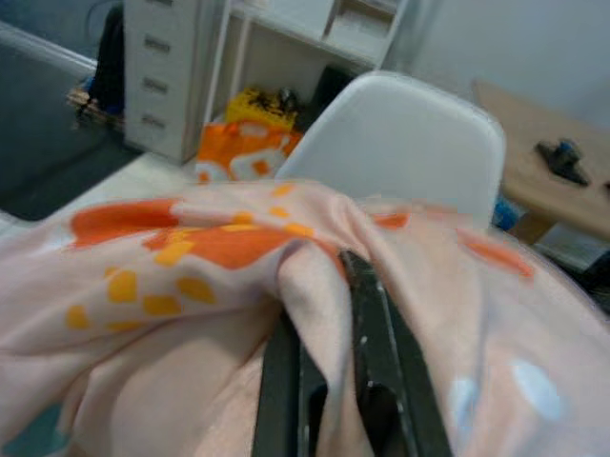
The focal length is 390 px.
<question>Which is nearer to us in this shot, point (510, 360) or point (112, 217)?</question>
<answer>point (510, 360)</answer>
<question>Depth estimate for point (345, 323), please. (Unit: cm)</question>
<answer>7.5</answer>
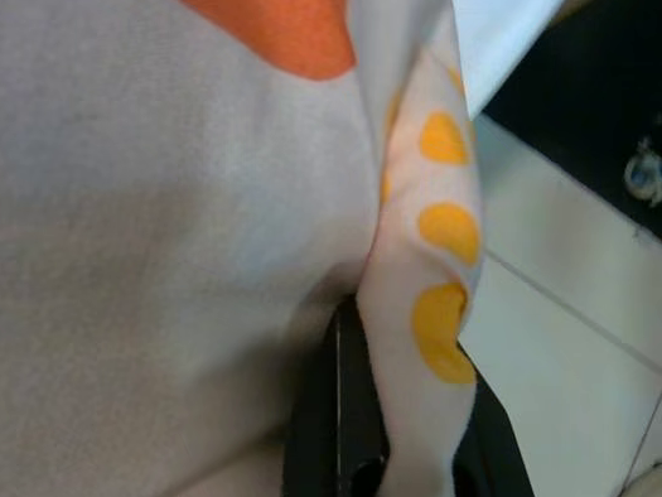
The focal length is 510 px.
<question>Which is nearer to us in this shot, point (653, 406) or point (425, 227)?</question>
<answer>point (425, 227)</answer>
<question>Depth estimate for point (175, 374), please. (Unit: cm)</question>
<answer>7.4</answer>
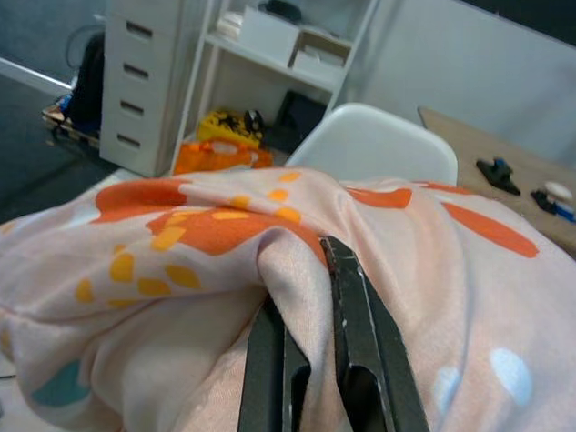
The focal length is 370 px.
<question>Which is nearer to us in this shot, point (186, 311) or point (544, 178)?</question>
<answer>point (186, 311)</answer>
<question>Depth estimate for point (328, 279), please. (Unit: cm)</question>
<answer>8.4</answer>
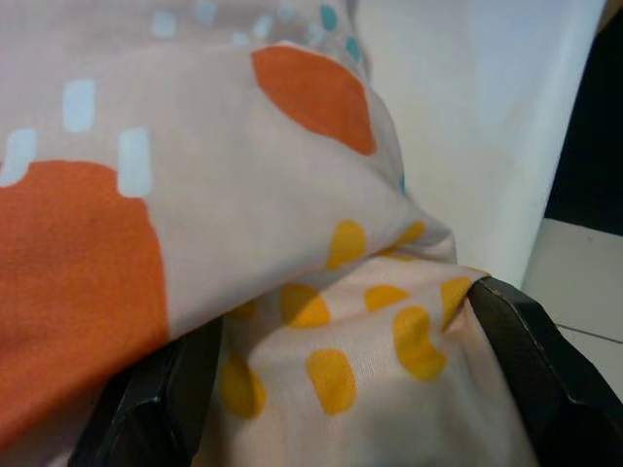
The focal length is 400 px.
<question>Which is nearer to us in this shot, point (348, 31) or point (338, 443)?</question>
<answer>point (338, 443)</answer>
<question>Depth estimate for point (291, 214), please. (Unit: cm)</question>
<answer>8.5</answer>
